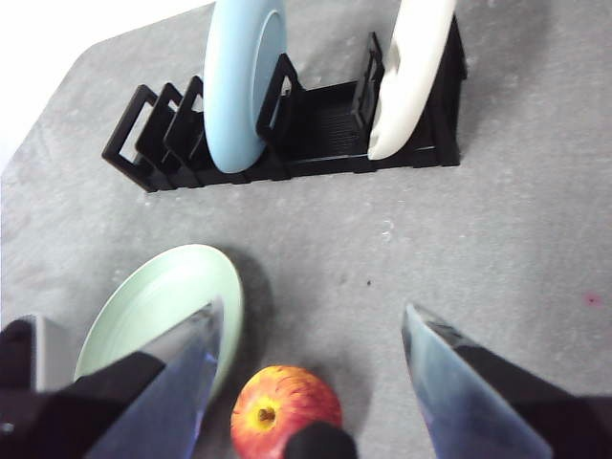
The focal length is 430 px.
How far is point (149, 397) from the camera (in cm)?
8.3
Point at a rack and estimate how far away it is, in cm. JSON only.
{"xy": [316, 125], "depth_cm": 48.2}
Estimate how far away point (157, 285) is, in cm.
47.6
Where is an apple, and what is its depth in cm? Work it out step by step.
Position in the image: (282, 406)
Endpoints: (231, 435), (325, 384)
Size in the image = sqrt((325 - 231)^2 + (435 - 384)^2) = 107 px
Physical size: about 7.0 cm
Distance from the camera = focal length * physical size / size in the image = 430 * 7.0 / 107 = 28.1 cm
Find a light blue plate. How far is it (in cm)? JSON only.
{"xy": [244, 80], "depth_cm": 35.4}
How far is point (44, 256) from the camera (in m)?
0.604
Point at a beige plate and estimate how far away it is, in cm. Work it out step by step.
Position in the image: (406, 72)
Endpoints: (385, 72), (432, 85)
Size in the image = sqrt((432 - 385)^2 + (85 - 72)^2) = 49 px
Physical size: about 3.5 cm
Distance from the camera = focal length * physical size / size in the image = 430 * 3.5 / 49 = 30.7 cm
